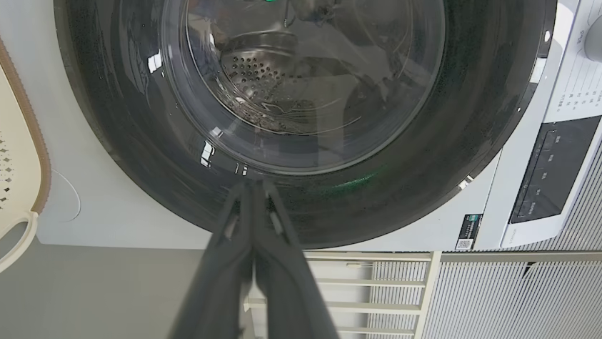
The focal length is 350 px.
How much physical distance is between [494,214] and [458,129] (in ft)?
0.513

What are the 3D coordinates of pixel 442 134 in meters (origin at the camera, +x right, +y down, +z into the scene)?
(0.149, -0.038, 0.387)

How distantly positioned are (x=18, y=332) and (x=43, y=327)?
6.0 centimetres

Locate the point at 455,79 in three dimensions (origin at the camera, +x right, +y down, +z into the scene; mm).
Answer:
(156, -91, 362)

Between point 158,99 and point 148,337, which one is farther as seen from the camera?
point 148,337

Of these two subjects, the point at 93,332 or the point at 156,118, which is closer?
the point at 156,118

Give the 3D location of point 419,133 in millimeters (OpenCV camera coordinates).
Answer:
(128, -40, 395)

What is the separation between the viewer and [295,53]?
1.317 ft

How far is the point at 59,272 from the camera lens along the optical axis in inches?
24.76

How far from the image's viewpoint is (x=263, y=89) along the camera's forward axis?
425 mm

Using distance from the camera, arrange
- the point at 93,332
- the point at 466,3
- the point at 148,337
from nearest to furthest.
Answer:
the point at 466,3 < the point at 93,332 < the point at 148,337

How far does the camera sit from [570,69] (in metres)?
0.365

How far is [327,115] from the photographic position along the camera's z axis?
1.420 ft

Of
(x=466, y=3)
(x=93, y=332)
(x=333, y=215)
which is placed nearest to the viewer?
(x=466, y=3)

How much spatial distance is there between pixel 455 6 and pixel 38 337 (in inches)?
31.17

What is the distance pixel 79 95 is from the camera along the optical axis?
1.149 ft

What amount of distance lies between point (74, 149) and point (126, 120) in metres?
0.129

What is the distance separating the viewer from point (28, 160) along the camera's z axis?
1.312 feet

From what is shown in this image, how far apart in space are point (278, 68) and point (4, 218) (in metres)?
0.366

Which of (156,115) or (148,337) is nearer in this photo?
(156,115)

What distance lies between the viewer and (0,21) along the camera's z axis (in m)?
0.337

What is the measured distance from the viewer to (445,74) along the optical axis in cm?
36.8

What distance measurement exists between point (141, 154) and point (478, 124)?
0.366 m
